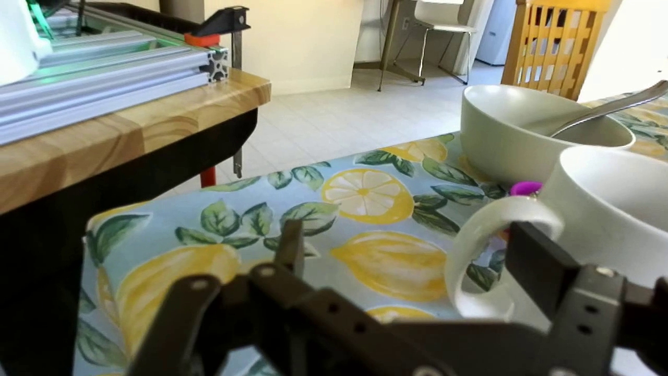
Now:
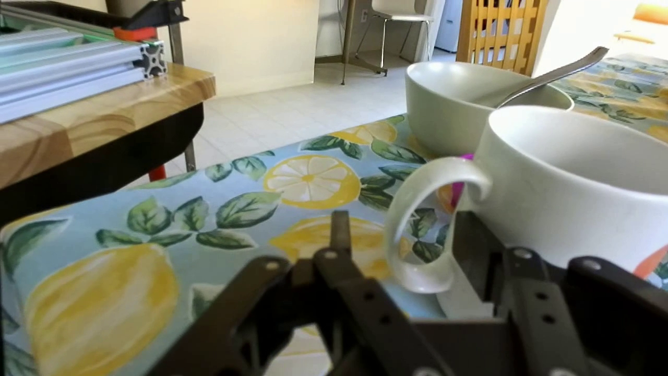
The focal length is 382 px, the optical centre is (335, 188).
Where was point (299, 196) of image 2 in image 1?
[355, 209]
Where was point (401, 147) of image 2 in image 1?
[451, 167]
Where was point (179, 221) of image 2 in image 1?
[247, 225]
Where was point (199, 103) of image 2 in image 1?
[255, 108]
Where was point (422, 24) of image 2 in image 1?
[464, 35]
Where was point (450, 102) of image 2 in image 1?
[509, 129]
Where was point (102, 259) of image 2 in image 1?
[182, 256]
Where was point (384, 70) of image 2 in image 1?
[422, 79]
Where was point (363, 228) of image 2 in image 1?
[418, 247]
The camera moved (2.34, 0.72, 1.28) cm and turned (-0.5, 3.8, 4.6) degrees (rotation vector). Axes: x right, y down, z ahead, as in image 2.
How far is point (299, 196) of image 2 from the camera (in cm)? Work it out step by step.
Same point in image 1: (355, 209)
Lens distortion: small
With the camera's turn undone = (355, 209) rotated by (0.5, -3.8, -4.6) degrees = (331, 205)
Disparity in x = 331 - 299 = 32 px
Pixels from centre = 331 - 335 = -4 px
Depth = (focal length * move right - pixels from centre * move ahead) / disparity = (382 * 2.34 - (-4) * 1.28) / 32 = (893.88 - (-5.12)) / 32 = 899 / 32 = 28.1 cm
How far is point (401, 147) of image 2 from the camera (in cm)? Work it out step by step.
Same point in image 1: (451, 167)
Lens distortion: small
With the camera's turn undone = (451, 167) rotated by (0.5, -3.8, -4.6) degrees = (422, 156)
Disparity in x = 422 - 401 = 21 px
Pixels from centre = 422 - 335 = 87 px
Depth = (focal length * move right - pixels from centre * move ahead) / disparity = (382 * 2.34 - 87 * 1.28) / 21 = (893.88 - 111.36) / 21 = 782.52 / 21 = 37.3 cm
